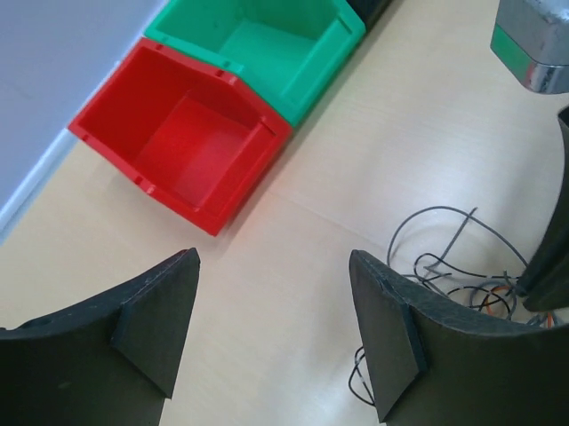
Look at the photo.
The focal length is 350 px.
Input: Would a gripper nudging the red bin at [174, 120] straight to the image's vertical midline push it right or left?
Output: right
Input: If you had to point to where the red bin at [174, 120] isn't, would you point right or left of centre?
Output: right
